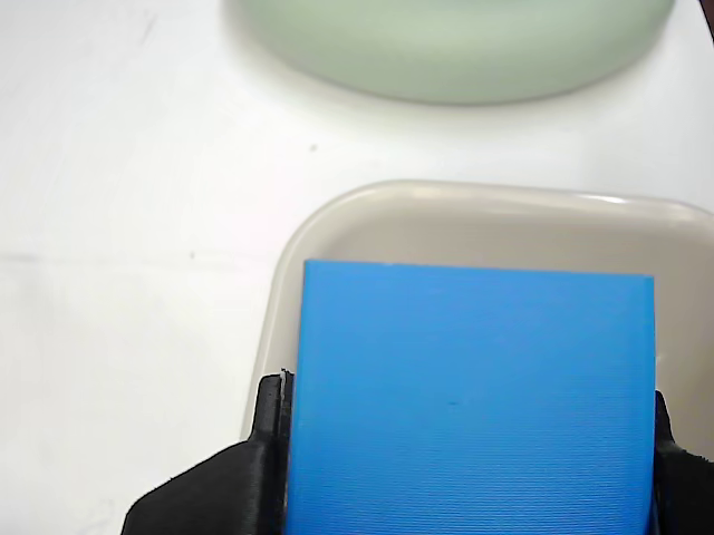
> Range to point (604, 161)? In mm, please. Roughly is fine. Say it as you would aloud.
four hundred seven millimetres
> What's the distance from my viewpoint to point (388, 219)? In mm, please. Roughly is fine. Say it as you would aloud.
two hundred seventy-four millimetres
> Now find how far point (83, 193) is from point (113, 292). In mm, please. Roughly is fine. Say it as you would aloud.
seventy-six millimetres
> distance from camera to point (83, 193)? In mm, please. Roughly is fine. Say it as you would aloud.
four hundred seventeen millimetres
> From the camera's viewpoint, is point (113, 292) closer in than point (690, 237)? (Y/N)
N
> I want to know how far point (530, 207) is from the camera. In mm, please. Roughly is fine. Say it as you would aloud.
two hundred seventy-one millimetres
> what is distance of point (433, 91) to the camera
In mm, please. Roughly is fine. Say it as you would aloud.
four hundred thirty-eight millimetres
